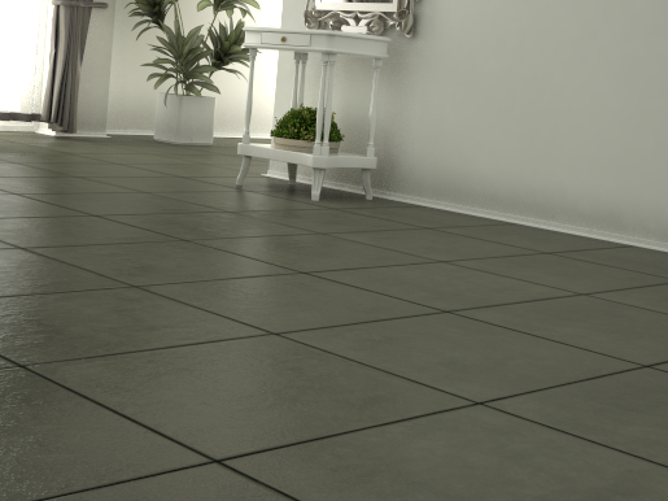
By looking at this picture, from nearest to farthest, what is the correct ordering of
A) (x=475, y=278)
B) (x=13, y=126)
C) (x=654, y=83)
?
(x=475, y=278), (x=654, y=83), (x=13, y=126)

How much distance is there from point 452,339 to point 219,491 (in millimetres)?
1151

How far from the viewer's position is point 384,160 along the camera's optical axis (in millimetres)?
5796

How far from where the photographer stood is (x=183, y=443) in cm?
188

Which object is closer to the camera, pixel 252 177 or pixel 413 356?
pixel 413 356

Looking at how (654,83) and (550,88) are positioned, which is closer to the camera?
(654,83)

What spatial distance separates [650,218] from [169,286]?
91.8 inches

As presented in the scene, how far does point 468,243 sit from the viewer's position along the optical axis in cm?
439

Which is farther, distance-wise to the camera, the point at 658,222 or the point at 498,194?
the point at 498,194

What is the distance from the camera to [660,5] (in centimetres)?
456

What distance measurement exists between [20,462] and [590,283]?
2327 mm

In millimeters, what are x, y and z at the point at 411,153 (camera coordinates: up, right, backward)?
(477, 385, -5655)

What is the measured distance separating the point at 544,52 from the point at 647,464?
11.0 feet

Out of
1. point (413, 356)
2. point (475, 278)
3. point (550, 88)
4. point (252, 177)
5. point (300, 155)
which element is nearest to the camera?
point (413, 356)

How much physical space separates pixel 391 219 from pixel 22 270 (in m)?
2.05

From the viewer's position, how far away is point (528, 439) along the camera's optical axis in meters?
2.02

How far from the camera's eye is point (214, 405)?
209 centimetres

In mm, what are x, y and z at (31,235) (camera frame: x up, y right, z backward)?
(53, -972, -3789)

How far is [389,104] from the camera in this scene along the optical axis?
5.75 meters

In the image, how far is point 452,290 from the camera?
338 cm

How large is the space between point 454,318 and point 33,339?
107 cm

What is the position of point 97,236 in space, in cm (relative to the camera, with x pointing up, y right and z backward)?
(5, -78, -387)

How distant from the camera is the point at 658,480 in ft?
6.06
